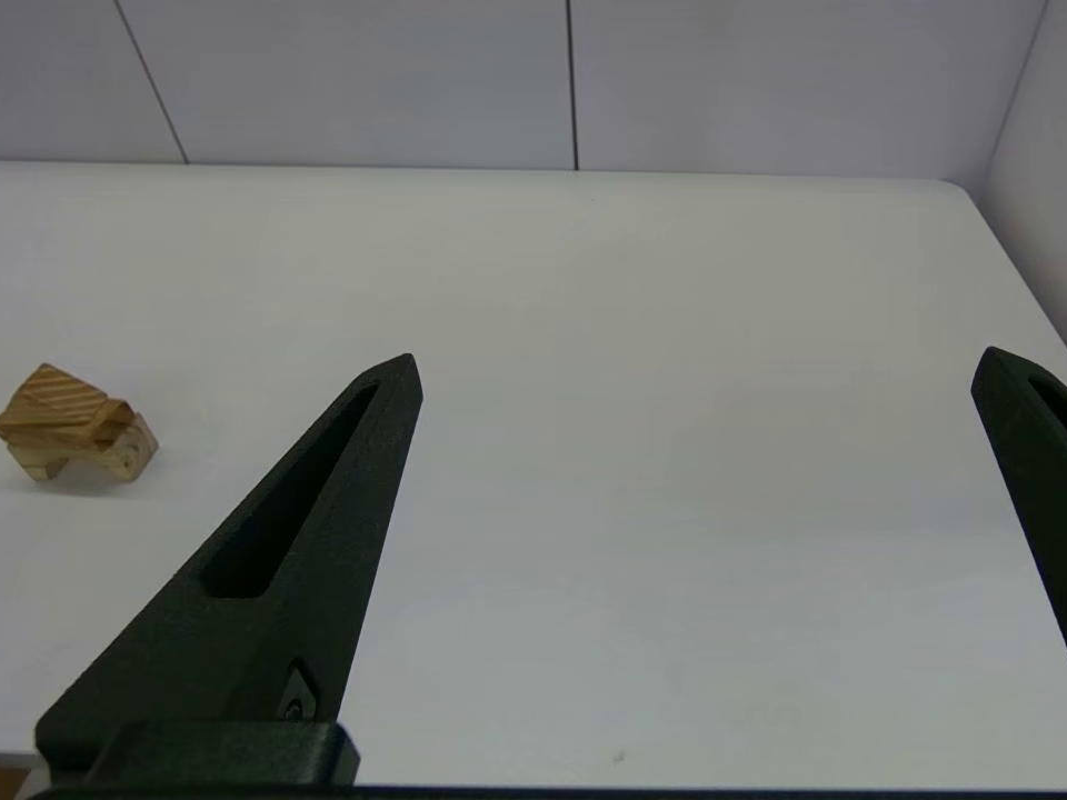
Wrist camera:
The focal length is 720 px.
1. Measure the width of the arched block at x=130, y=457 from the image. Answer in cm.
8.0
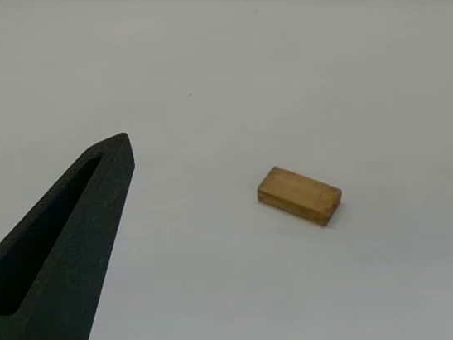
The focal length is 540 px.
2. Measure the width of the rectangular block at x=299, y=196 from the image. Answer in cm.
3.4
